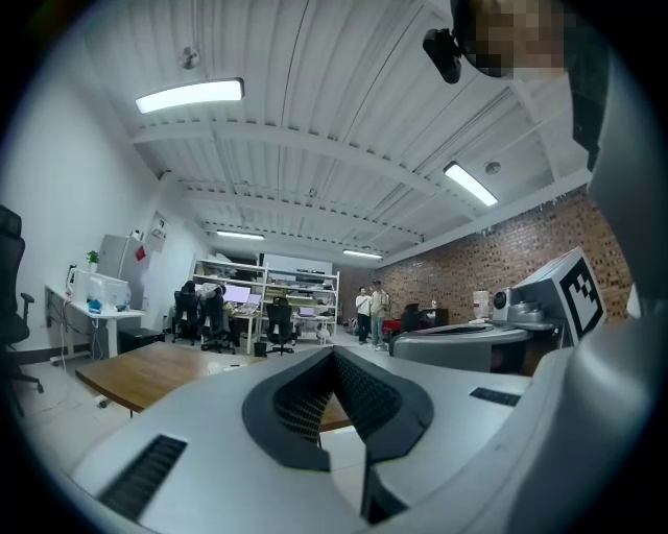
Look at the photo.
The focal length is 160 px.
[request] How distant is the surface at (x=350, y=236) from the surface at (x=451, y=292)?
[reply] Looks like 2.73 metres.
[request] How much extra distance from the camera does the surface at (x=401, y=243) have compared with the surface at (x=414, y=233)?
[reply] The surface at (x=401, y=243) is 0.64 metres farther back.
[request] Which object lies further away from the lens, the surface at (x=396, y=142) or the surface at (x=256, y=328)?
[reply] The surface at (x=256, y=328) sits farther back.
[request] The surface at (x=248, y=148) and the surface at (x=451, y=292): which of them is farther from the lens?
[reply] I think the surface at (x=451, y=292).
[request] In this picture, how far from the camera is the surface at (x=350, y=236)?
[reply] About 4.13 metres.
